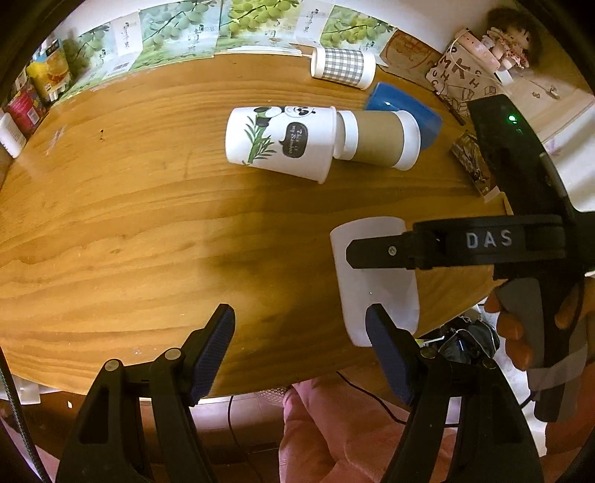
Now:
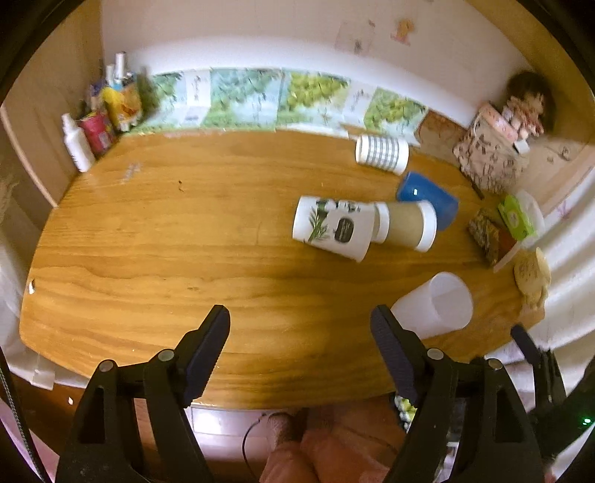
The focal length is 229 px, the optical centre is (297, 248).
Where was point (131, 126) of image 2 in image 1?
[60, 93]
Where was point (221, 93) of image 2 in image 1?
[154, 34]
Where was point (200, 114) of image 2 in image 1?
[130, 60]
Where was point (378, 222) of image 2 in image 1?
[343, 132]
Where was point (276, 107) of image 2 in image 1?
[216, 36]
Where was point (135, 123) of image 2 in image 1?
[64, 89]
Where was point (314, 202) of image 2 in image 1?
[251, 111]
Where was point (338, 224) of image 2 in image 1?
[285, 132]
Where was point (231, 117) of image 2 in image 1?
[163, 55]
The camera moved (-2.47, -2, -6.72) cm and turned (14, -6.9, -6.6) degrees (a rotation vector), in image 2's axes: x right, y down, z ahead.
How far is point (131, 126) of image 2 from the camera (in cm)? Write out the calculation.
Match in image 1: (60, 93)
Lens distortion: too large to triangulate
Depth ≈ 35.1 cm
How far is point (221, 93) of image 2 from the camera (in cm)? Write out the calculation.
Match in image 1: (154, 34)
Lens distortion: too large to triangulate
Depth ≈ 39.7 cm
